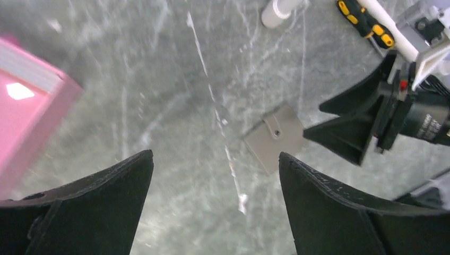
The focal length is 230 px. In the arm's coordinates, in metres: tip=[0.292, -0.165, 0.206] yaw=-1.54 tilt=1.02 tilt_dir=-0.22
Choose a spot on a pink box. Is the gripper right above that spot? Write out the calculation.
Pink box: at (35, 114)
Where the gripper would land: (168, 151)
Gap right in the picture ≈ -0.141 m
Gap up in the picture ≈ 0.036 m
Picture right, in the arm's axes = (cos(yaw), sin(yaw)) = (cos(-1.54), sin(-1.54)) = (0.031, -1.000)
Picture up, in the arm's axes = (-sin(yaw), cos(yaw)) = (1.000, 0.031)
Move = gap right * picture right + gap up * picture up = -0.141 * (0.031, -1.000) + 0.036 * (1.000, 0.031) = (0.032, 0.142) m
Goal = tip + move = (0.292, -0.165) + (0.032, 0.142) = (0.324, -0.023) m
Length of the move = sqrt(0.032^2 + 0.142^2) = 0.146 m
Lined up (within 0.02 m)? 0.146 >= 0.02, so no
